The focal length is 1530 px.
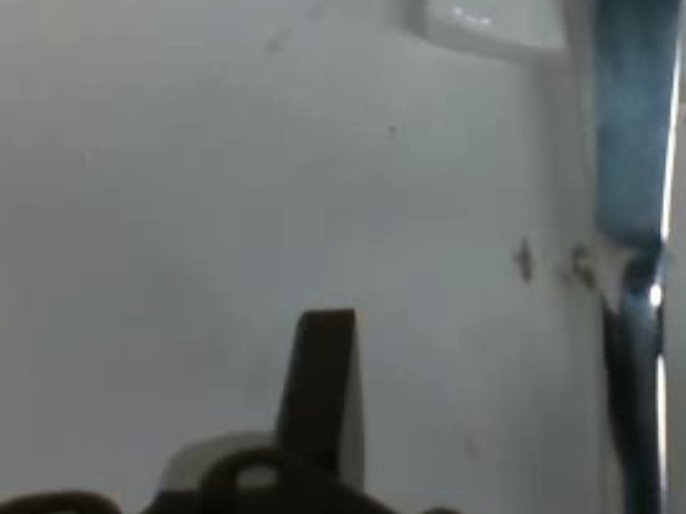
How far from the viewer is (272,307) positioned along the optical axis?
0.262 m

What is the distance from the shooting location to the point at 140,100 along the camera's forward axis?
0.270m

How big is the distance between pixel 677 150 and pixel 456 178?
0.122 ft

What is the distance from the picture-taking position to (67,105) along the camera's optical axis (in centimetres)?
27.2

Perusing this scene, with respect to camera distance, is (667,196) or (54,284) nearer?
(667,196)

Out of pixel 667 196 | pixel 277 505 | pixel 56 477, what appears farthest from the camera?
pixel 56 477

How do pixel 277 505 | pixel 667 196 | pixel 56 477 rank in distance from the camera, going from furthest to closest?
1. pixel 56 477
2. pixel 667 196
3. pixel 277 505

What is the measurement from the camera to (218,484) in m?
0.136

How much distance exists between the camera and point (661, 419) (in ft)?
0.807

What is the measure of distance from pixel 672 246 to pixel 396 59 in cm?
5.7

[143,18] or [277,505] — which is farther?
[143,18]

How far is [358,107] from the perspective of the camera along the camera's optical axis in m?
0.262

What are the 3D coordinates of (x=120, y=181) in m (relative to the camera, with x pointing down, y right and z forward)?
(-0.013, -0.039, 0.269)

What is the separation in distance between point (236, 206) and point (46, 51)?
0.146 ft

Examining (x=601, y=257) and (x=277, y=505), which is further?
(x=601, y=257)

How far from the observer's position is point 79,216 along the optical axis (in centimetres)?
27.0

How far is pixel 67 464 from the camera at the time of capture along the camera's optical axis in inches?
10.50

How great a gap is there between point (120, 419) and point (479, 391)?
6.1cm

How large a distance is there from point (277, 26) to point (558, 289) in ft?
0.220

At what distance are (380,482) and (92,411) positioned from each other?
0.168 feet

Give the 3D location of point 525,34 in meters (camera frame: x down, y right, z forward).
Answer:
(-0.036, 0.029, 0.243)

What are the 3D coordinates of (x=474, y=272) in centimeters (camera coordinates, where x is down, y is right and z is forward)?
(0.3, 2.2, 25.6)

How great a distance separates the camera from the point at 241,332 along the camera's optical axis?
26.3 cm
